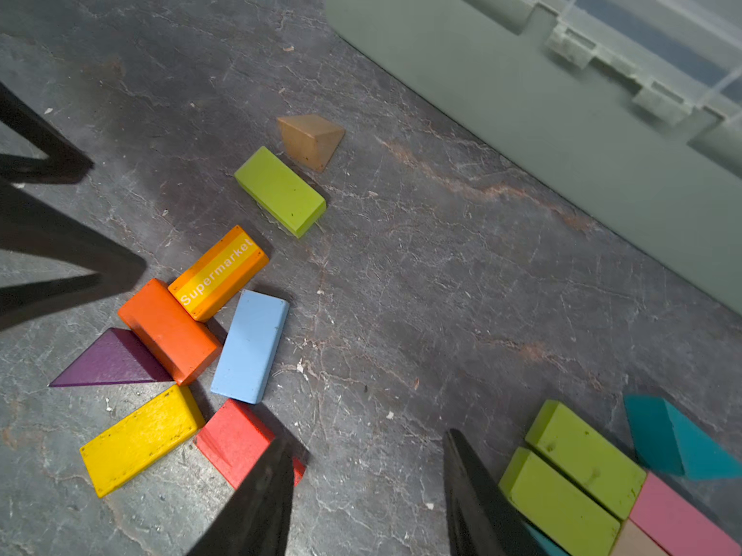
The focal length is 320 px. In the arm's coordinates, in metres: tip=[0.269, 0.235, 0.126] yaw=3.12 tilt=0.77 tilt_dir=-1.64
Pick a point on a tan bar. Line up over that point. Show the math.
Tan bar: at (640, 553)
Where the gripper would land: (357, 425)
Error right in the picture: about 0.157 m
Error up in the picture: about -0.060 m
Picture right, in the arm's axes = (cos(yaw), sin(yaw)) = (cos(3.12), sin(3.12)) = (-1.000, 0.022)
Picture up, in the arm's axes = (-sin(yaw), cos(yaw)) = (-0.022, -1.000)
Move = error right * picture right + error up * picture up = 0.157 * (-1.000, 0.022) + (-0.060) * (-0.022, -1.000) = (-0.156, 0.063) m
Goal = tip + move = (0.269, 0.235) + (-0.156, 0.063) = (0.113, 0.298) m
Length of the move = sqrt((-0.156)^2 + 0.063^2) = 0.168 m
Lined up to begin with (within 0.02 m)? 0.168 >= 0.02, so no
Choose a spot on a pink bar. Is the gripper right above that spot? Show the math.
Pink bar: at (684, 524)
Where the gripper would land: (357, 425)
Error right in the picture: about 0.186 m
Error up in the picture: about -0.047 m
Picture right, in the arm's axes = (cos(yaw), sin(yaw)) = (cos(3.12), sin(3.12)) = (-1.000, 0.022)
Picture up, in the arm's axes = (-sin(yaw), cos(yaw)) = (-0.022, -1.000)
Move = error right * picture right + error up * picture up = 0.186 * (-1.000, 0.022) + (-0.047) * (-0.022, -1.000) = (-0.185, 0.051) m
Goal = tip + move = (0.269, 0.235) + (-0.185, 0.051) = (0.084, 0.286) m
Length of the move = sqrt((-0.185)^2 + 0.051^2) = 0.192 m
Lined up (within 0.02 m)? 0.192 >= 0.02, so no
